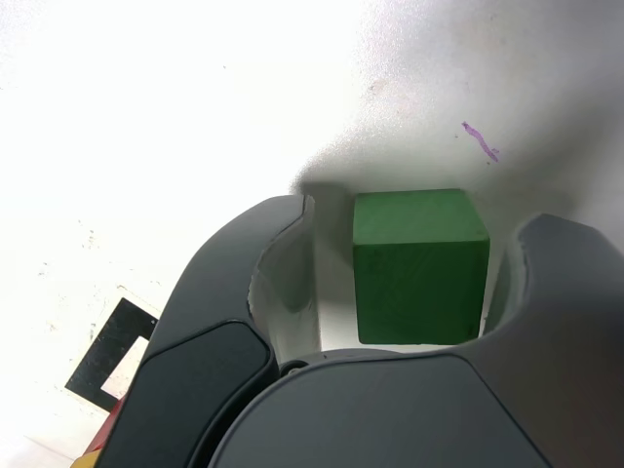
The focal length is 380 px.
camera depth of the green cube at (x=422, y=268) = 12 cm
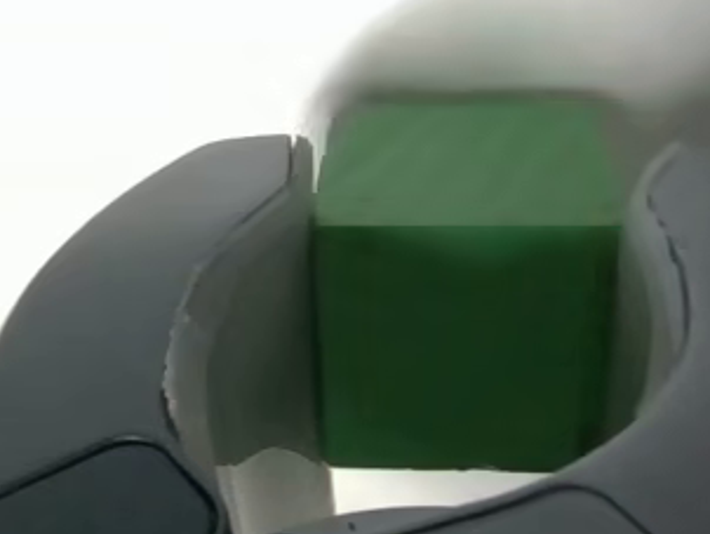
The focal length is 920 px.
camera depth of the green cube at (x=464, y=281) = 12 cm
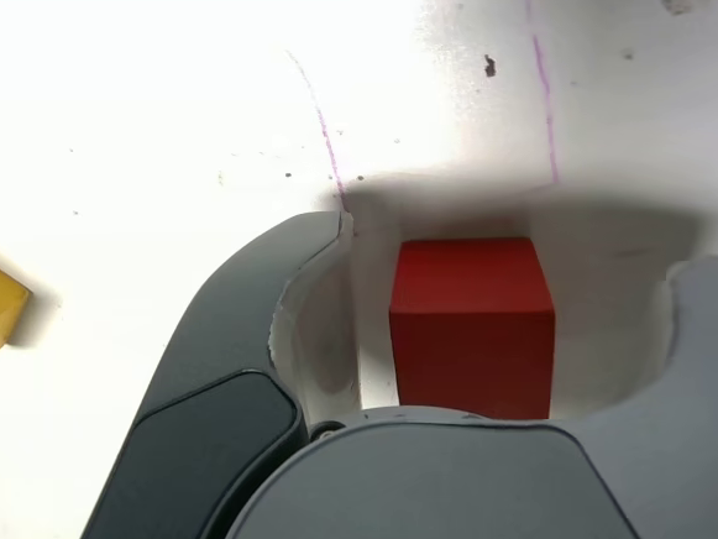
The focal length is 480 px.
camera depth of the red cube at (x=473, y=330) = 12 cm
